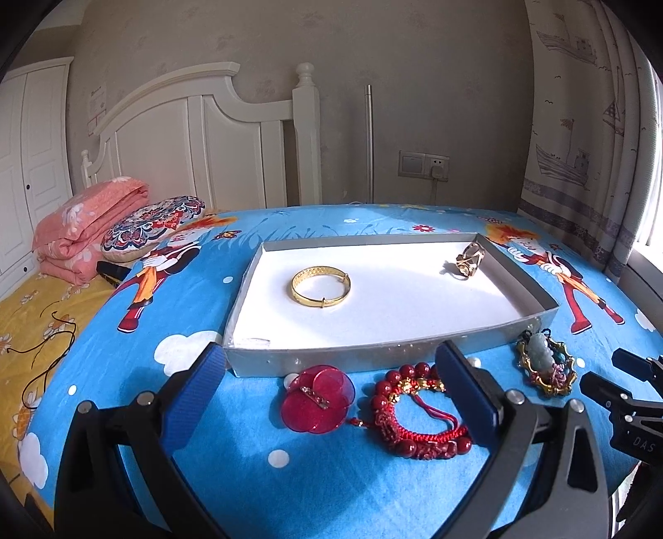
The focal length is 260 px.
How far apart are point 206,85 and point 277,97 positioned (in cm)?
29.5

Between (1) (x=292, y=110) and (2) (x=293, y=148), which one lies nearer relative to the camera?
(1) (x=292, y=110)

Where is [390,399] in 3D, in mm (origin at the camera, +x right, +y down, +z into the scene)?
(39, 82, 149)

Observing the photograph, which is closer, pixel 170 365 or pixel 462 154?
pixel 170 365

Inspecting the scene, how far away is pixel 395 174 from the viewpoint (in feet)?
2.65

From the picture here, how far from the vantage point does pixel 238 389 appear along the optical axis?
0.540 feet

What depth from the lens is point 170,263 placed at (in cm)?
33.1

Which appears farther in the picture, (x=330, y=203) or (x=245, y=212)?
(x=330, y=203)

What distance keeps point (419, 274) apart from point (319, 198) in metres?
0.64

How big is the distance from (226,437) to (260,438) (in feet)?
0.08

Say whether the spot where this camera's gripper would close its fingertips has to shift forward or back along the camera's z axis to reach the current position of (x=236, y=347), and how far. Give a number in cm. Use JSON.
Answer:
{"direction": "forward", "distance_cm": 2.6}

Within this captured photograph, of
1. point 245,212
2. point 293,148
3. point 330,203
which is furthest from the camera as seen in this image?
point 330,203

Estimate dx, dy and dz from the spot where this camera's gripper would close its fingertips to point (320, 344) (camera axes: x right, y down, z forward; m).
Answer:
(-0.008, 0.023, 0.072)

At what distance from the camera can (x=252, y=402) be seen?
155mm

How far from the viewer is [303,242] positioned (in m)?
0.31

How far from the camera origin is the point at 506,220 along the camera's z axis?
19.26 inches

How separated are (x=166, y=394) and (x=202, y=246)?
0.35m

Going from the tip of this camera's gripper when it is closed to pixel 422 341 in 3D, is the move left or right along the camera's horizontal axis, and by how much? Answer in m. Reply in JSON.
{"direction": "right", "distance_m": 0.062}

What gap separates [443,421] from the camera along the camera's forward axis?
13.5cm

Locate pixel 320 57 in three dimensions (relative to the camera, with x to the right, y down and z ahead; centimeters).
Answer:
(-3.7, -73.7, 64.1)

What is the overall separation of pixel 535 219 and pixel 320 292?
0.63m

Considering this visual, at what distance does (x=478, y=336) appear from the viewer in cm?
16.9

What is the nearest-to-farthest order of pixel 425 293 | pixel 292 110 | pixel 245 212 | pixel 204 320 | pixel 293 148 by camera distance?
1. pixel 204 320
2. pixel 425 293
3. pixel 245 212
4. pixel 292 110
5. pixel 293 148

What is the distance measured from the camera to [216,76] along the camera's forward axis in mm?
664

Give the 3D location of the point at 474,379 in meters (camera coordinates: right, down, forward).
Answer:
(0.050, 0.037, 0.073)

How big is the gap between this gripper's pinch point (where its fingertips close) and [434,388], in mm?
90

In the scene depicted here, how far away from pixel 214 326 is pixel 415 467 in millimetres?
204
